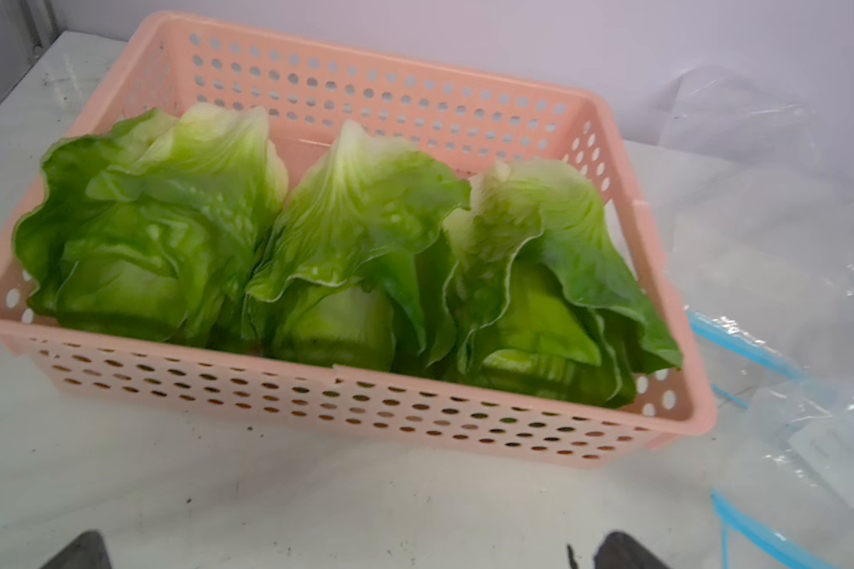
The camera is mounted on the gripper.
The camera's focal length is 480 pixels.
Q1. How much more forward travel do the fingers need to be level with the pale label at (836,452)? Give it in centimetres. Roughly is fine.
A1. 17 centimetres in the pointing direction.

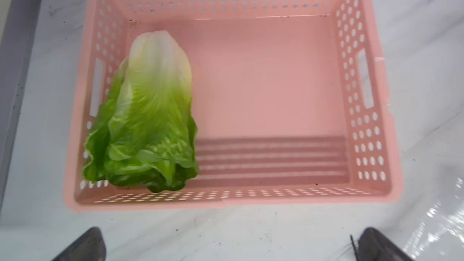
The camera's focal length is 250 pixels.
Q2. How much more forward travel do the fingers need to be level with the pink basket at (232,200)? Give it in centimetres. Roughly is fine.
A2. 12 centimetres in the pointing direction.

